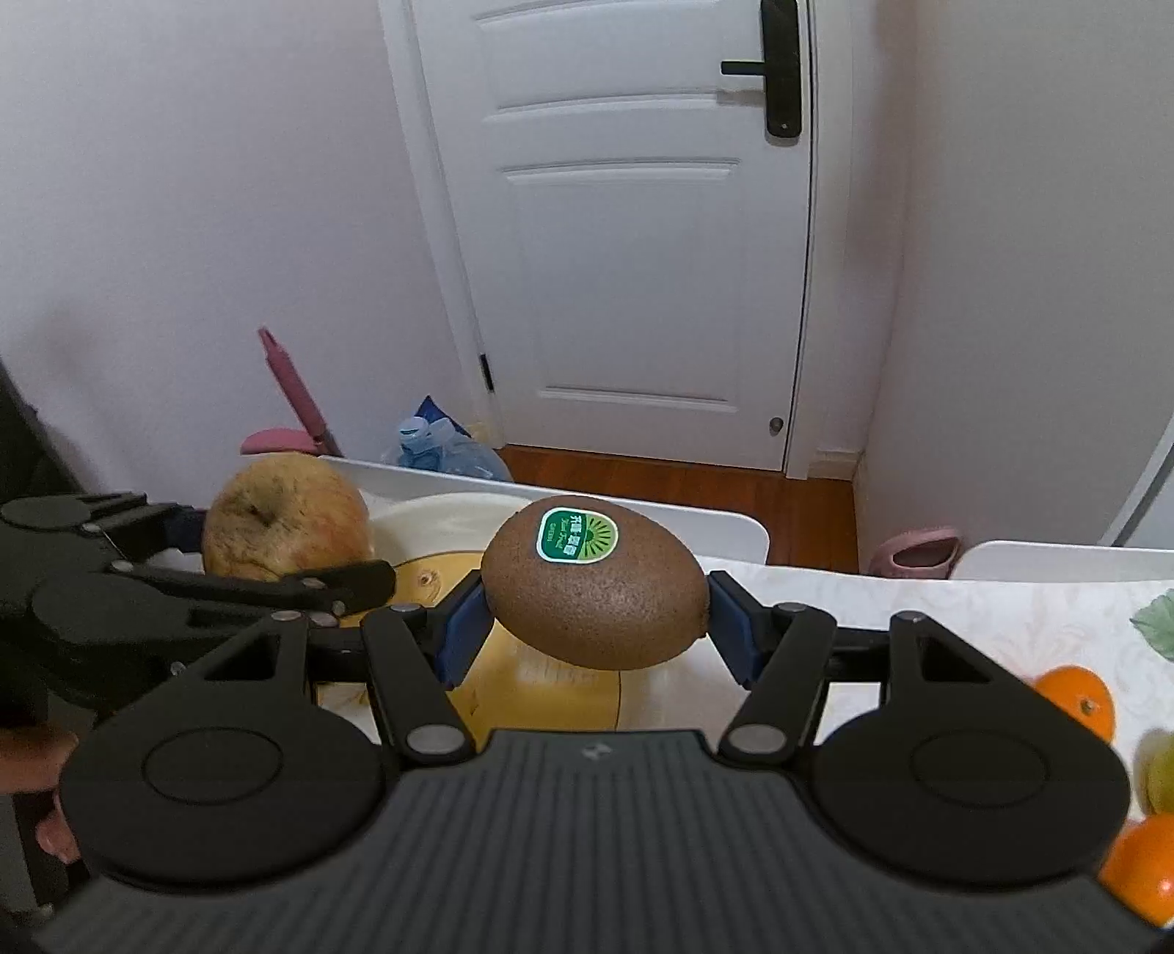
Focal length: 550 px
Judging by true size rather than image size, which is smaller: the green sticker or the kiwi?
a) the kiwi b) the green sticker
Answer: b)
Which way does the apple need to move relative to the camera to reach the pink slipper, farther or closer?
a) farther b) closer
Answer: a)
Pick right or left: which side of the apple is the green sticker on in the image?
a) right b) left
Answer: a)
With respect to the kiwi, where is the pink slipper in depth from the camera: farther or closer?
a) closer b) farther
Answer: b)
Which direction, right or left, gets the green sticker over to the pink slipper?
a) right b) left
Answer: a)
